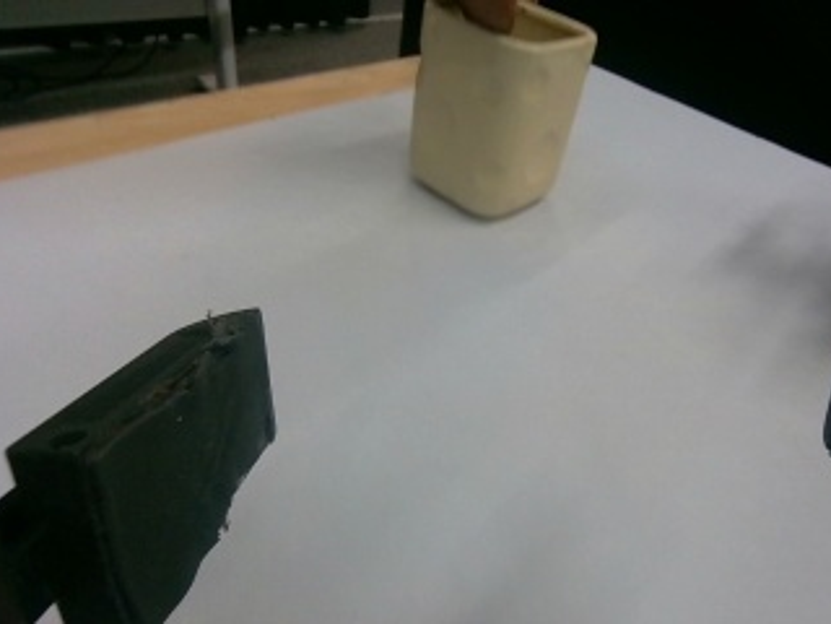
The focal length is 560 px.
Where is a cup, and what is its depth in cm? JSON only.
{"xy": [497, 105], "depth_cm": 30.5}
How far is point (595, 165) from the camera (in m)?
0.455
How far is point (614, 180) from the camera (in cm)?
43.9
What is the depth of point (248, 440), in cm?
8.2
